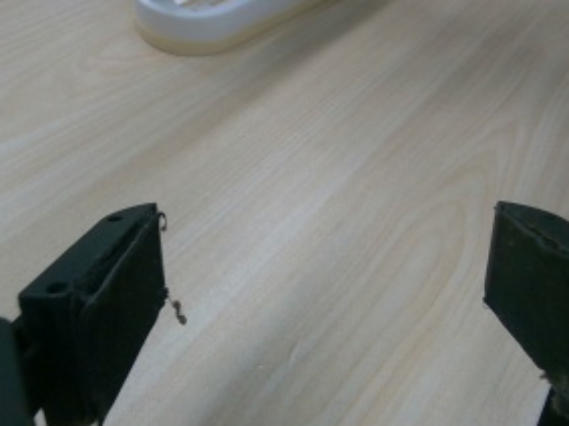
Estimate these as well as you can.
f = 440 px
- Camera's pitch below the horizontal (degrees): 54 deg
